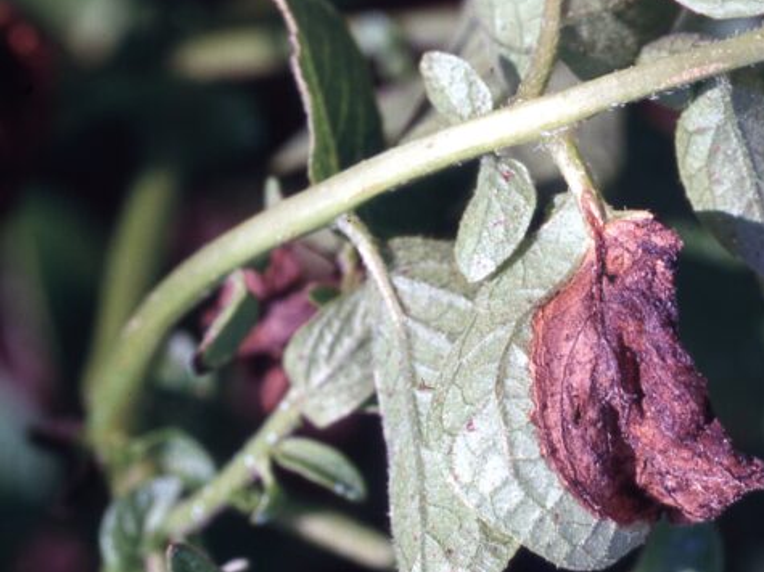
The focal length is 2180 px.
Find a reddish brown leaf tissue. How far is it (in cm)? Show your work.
Location: (632, 389)
Opposite edges: (597, 228), (674, 521)
Size in pixels = sqrt((674 - 597)^2 + (521 - 228)^2) = 303 px
Actual size ≈ 3.3 cm
Depth = focal length * actual size / size in pixels = 2180 * 3.3 / 303 = 23.7 cm
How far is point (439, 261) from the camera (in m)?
0.253
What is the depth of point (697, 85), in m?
0.243
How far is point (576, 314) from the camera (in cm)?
23.4
